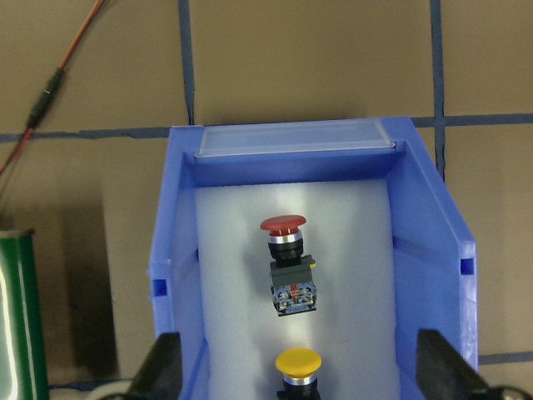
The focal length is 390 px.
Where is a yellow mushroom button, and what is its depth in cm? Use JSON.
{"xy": [298, 362], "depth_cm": 33.1}
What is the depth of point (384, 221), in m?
0.358
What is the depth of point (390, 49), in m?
0.380
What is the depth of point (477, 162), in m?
0.387
